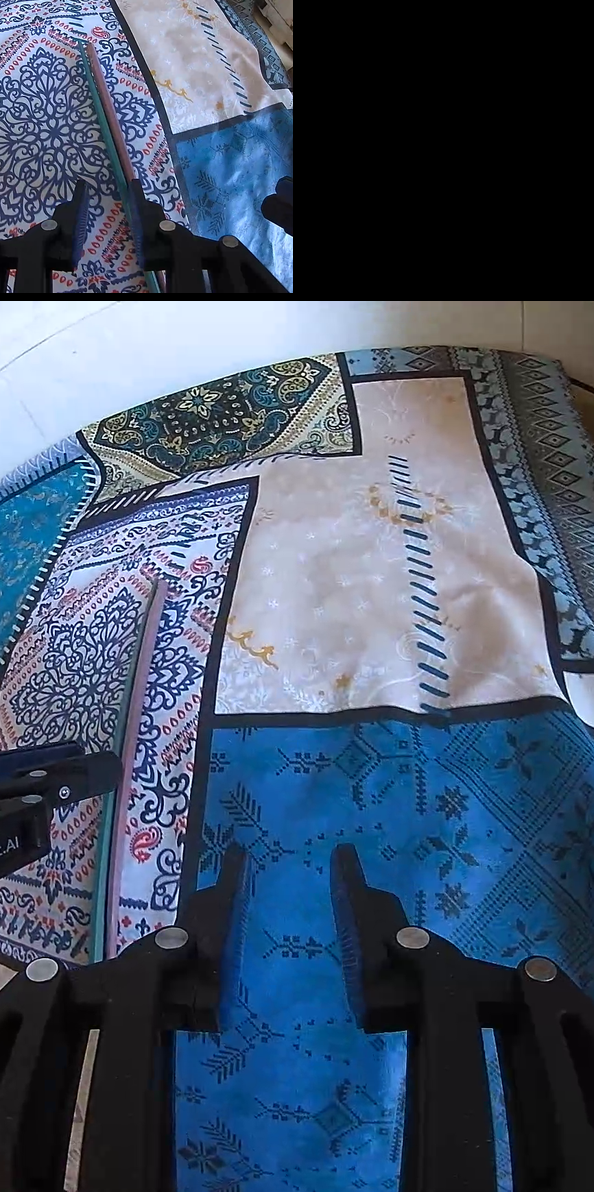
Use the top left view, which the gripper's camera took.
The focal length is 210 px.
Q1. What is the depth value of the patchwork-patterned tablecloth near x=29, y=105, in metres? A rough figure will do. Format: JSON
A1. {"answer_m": 0.12}

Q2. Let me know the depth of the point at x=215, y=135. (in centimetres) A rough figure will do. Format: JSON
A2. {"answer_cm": 17}

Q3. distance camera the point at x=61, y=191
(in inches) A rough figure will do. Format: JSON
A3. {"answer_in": 5}

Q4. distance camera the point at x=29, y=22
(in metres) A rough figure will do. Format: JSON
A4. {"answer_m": 0.14}

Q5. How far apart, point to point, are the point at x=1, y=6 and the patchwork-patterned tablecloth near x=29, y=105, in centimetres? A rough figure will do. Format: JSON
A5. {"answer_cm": 12}

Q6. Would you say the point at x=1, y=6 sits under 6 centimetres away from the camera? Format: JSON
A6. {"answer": false}

